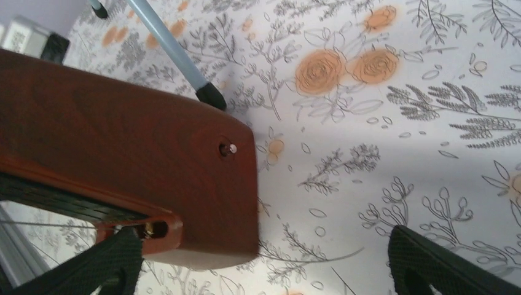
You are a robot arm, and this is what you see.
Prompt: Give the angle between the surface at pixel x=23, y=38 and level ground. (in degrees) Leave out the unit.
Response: 49

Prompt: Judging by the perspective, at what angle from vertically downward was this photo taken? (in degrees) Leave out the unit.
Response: 37

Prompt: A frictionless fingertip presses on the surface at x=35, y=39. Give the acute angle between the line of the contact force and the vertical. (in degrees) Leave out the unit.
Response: 71

